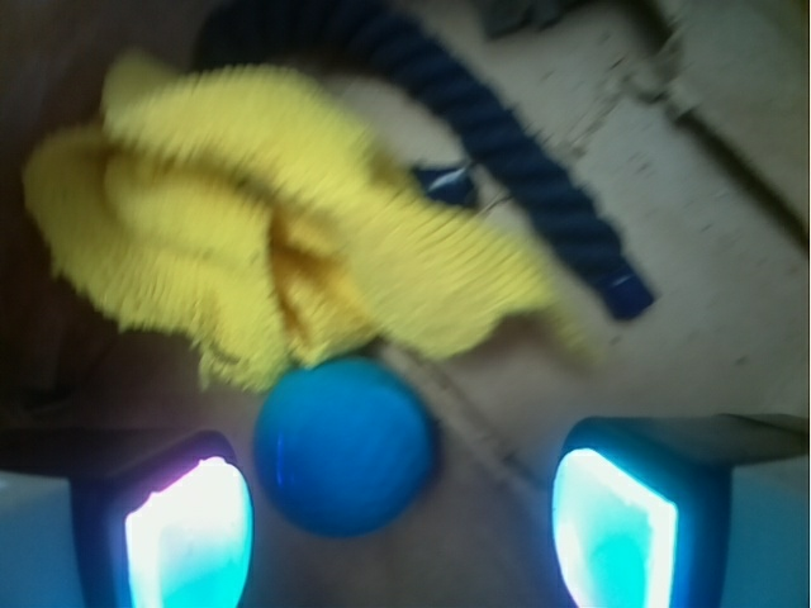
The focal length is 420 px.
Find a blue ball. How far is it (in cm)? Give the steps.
Position in the image: (345, 443)
Edge pixels: (324, 363), (365, 532)
Apparent size = √((365 - 324)² + (532 - 363)²) = 174 px
True size ≈ 3.6 cm
Distance = focal length × true size / apparent size = 420 × 3.6 / 174 = 8.7 cm
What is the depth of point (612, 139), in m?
0.116
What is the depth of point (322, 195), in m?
0.068
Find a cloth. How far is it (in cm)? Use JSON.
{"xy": [226, 209], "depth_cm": 8.6}
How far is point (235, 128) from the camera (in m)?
0.070
